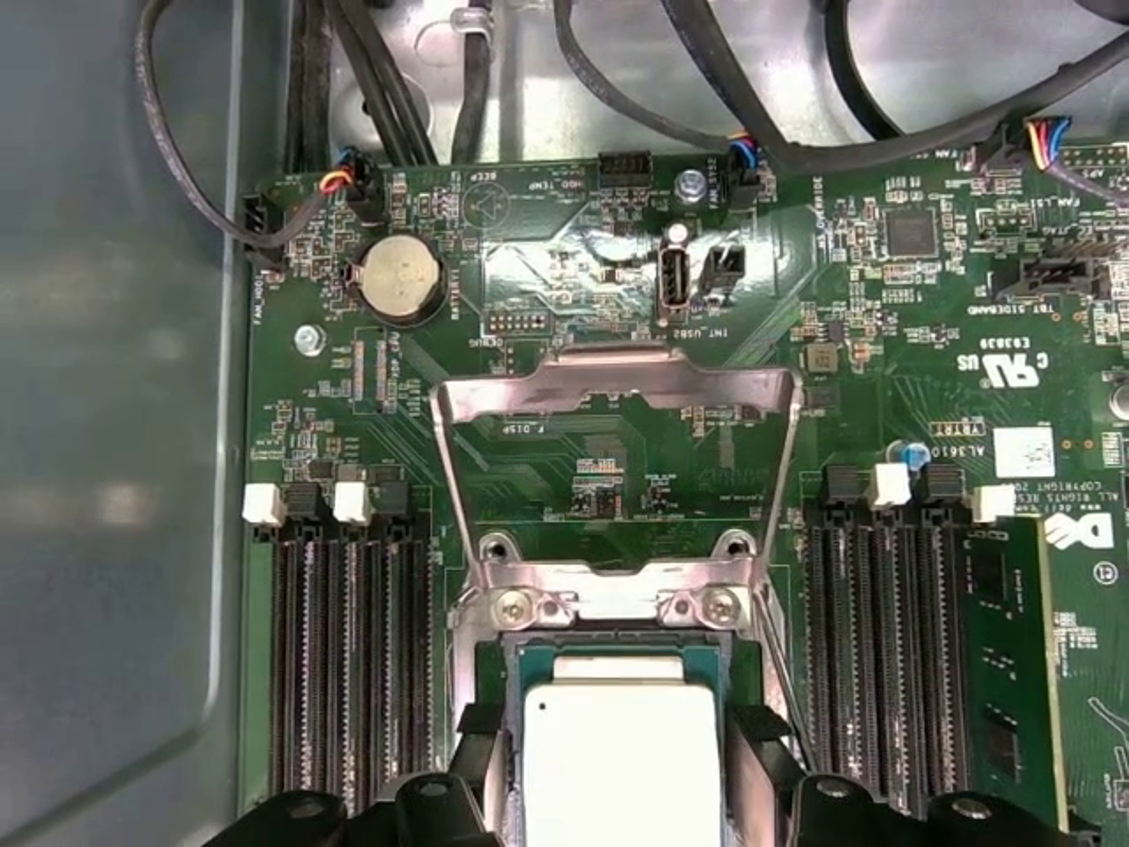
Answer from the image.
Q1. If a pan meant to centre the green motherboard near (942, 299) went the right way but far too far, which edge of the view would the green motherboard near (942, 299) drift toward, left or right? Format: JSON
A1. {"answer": "left"}

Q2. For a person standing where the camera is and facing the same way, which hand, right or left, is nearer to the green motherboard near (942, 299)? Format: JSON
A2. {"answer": "right"}

